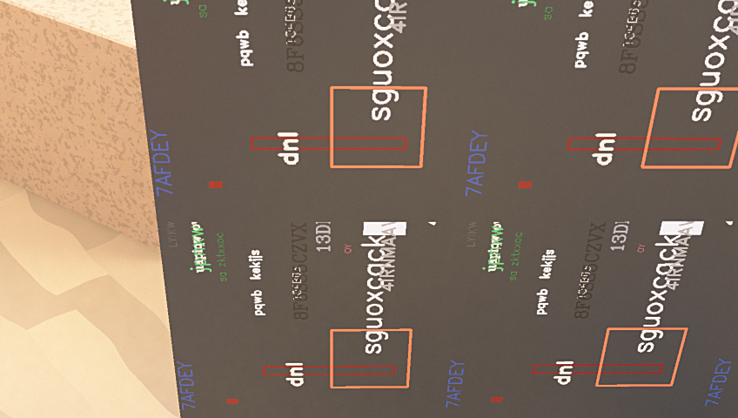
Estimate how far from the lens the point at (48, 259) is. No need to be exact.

41 centimeters

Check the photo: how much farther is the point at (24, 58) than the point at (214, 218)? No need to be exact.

18 centimeters

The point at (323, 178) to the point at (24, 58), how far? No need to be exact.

22 centimeters

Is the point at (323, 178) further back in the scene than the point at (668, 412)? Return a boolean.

False

